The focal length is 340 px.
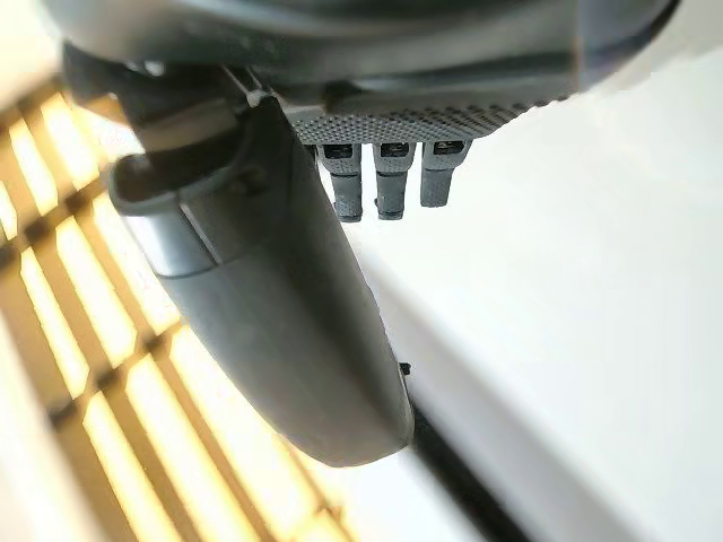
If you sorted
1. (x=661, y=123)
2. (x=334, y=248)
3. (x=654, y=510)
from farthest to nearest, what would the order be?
(x=661, y=123)
(x=654, y=510)
(x=334, y=248)

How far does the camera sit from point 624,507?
190 millimetres

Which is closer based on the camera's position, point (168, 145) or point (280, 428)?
point (168, 145)

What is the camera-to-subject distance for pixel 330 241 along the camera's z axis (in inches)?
2.56

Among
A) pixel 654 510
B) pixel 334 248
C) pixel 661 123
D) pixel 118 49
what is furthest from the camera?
pixel 661 123

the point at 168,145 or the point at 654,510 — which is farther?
the point at 654,510

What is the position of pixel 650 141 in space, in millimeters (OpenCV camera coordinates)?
(228, -110, 264)

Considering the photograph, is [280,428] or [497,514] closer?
[280,428]

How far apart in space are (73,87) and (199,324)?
0.039 meters

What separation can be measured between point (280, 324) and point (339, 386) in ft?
0.072

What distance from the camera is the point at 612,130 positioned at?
0.271 metres

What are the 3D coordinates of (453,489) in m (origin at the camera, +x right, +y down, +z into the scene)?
(0.058, 0.124, 0.205)

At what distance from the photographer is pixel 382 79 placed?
0.055 meters

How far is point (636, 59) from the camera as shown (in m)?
0.291

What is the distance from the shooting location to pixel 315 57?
4.9cm

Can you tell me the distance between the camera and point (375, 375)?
3.19 inches

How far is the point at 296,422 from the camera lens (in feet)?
0.253

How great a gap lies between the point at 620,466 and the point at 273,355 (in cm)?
23.3

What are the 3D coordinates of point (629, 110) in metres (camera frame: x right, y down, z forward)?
(0.221, -0.140, 0.275)

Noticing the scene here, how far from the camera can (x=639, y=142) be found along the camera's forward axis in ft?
0.868

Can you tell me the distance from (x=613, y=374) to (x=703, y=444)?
0.058m

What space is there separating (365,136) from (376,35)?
0.126ft

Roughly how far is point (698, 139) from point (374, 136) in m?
0.323
